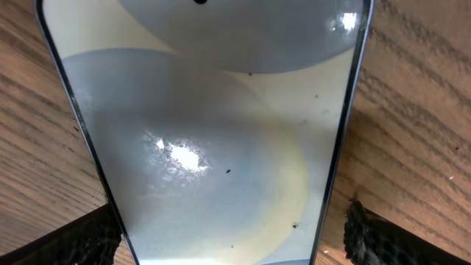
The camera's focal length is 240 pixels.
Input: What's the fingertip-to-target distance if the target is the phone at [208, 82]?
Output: Approx. 5.8 cm.
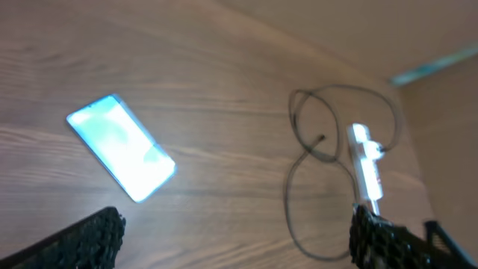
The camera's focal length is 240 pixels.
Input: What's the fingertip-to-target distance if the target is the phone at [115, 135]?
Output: Approx. 32.6 cm.
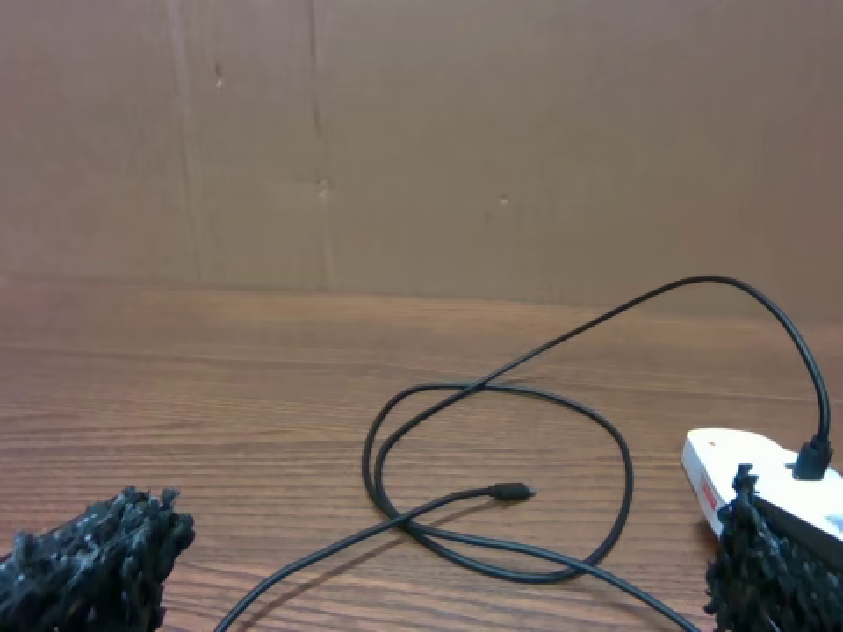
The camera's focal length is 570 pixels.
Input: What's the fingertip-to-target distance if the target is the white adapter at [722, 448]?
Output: Approx. 32.4 cm.
